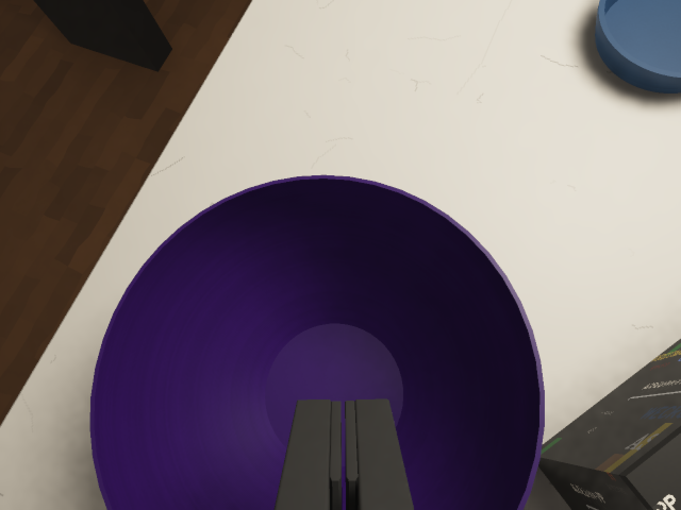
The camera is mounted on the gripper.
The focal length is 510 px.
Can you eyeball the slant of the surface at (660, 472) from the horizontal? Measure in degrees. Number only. 0
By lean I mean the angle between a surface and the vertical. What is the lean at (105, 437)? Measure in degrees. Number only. 5
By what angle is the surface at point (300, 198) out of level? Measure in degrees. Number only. 77
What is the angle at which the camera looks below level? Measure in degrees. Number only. 70
